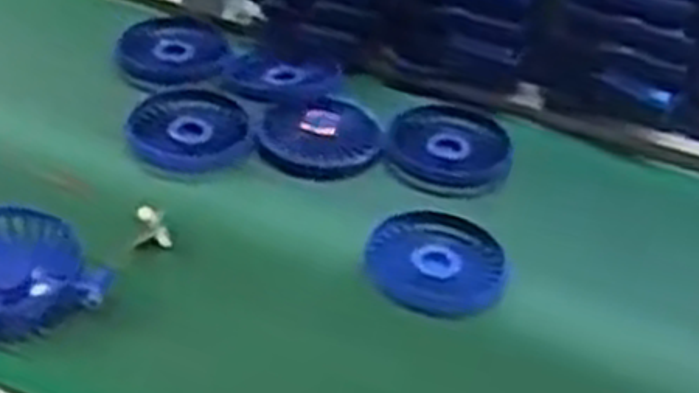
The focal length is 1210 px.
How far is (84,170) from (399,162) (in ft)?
0.716

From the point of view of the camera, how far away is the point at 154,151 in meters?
0.795

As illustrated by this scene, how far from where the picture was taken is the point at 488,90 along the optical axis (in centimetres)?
90.3

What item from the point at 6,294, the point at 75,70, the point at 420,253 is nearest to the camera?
the point at 6,294

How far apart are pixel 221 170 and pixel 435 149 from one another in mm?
149

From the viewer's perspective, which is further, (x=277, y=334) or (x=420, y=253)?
(x=277, y=334)

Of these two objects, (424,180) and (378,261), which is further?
(424,180)

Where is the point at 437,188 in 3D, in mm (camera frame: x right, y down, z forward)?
(59, -5, 828)

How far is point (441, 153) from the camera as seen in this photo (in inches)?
32.78

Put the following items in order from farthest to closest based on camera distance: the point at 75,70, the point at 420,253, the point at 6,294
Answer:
1. the point at 75,70
2. the point at 420,253
3. the point at 6,294

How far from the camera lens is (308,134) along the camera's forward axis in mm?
842

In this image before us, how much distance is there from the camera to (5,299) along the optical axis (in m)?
0.672

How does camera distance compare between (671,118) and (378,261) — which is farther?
(671,118)

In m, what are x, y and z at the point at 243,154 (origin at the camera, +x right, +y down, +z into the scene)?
(-0.073, -0.028, 0.819)

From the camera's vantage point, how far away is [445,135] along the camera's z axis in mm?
832

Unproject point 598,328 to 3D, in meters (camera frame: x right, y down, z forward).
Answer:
(0.203, 0.108, 0.999)

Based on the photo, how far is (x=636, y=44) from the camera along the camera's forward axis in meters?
0.865

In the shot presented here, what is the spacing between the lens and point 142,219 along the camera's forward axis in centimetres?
74.1

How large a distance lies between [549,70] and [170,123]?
0.278m

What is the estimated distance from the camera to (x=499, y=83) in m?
0.901

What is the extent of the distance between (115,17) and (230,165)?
6.76 inches

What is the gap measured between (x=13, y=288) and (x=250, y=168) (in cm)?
19.5

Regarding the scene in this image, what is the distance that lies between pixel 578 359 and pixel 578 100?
0.239 meters
